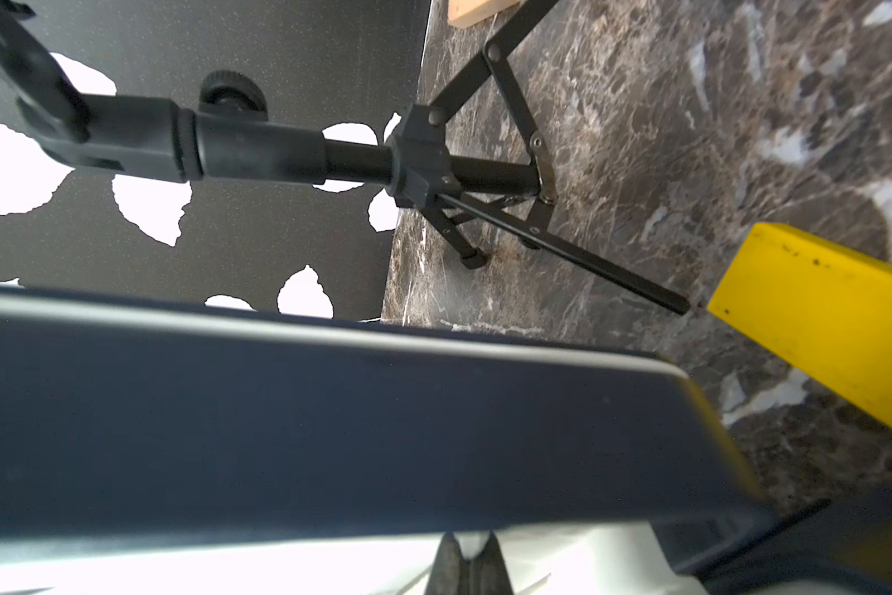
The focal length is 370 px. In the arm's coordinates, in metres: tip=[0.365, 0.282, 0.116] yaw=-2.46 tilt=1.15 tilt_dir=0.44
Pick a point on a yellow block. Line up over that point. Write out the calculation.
Yellow block: pixel (861, 347)
Where the gripper would land: (721, 453)
Error right in the image ≈ 0.033 m
Error up in the image ≈ 0.048 m
Image right, in the arm's axes = (cos(yaw), sin(yaw)) = (cos(-2.46), sin(-2.46)) = (-0.777, -0.630)
Image up, in the arm's axes = (-sin(yaw), cos(yaw)) = (0.630, -0.777)
Move = error right × image right + error up × image up = 0.033 × (-0.777, -0.630) + 0.048 × (0.630, -0.777) = (0.005, -0.058) m
Goal = tip + move = (0.365, 0.282) + (0.005, -0.058) = (0.370, 0.224) m
Distance to move = √(0.005² + (-0.058)²) = 0.058 m
Lined up to begin with (within 0.02 m)? 0.058 ≥ 0.02, so no
